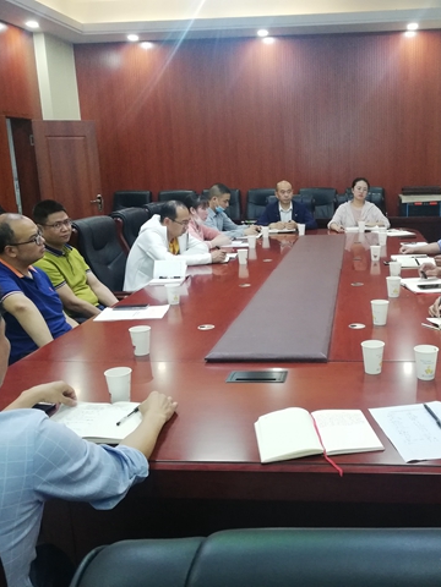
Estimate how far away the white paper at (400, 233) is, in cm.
551.1
